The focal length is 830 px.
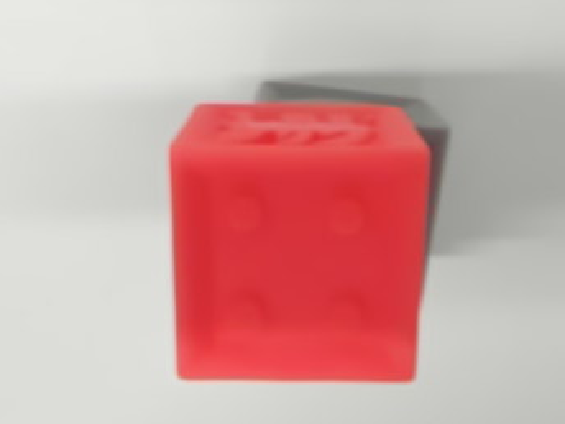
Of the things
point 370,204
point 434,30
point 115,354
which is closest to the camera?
point 370,204

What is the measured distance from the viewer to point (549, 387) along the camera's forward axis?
0.982 ft

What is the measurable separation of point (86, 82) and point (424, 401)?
0.163 m

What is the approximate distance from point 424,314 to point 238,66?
108 mm

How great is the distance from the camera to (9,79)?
27.5cm

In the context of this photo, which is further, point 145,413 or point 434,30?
point 145,413

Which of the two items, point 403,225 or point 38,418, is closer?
point 403,225

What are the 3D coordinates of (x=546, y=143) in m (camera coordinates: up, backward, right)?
(0.023, -0.276, 0.087)

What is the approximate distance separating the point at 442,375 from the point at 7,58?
0.606 feet

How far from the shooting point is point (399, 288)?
0.179 meters

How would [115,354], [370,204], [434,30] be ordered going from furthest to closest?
[115,354], [434,30], [370,204]

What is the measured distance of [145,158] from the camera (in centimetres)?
28.1

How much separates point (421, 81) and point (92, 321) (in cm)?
14.2

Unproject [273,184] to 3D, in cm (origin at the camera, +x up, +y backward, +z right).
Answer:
(0.6, -17.4, -0.2)

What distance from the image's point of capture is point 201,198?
174 millimetres

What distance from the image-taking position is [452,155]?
10.93 inches

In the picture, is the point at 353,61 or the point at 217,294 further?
the point at 353,61

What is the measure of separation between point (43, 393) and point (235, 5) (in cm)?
15.5

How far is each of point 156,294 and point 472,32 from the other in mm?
139

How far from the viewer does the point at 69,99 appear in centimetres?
27.6

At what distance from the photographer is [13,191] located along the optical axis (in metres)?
0.285

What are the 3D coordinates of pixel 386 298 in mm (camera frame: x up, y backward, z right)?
(-19, -180, 23)

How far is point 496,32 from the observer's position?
26.7 centimetres
